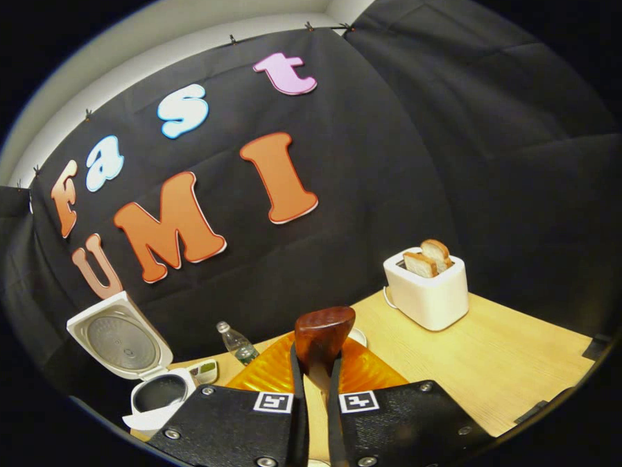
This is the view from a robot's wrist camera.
depth from camera for the spot at pixel (x=302, y=307)
I need it in cm. Tell me briefly.
Roughly 71.6 cm.

Estimate the distance that separates the spot at pixel (x=415, y=380) and the spot at pixel (x=204, y=165). I need it in cm. Tell me briefly.
Straight line: 82.0 cm.

At which pixel can you see a toaster, and how far away, in cm?
(x=428, y=290), 36.3 cm

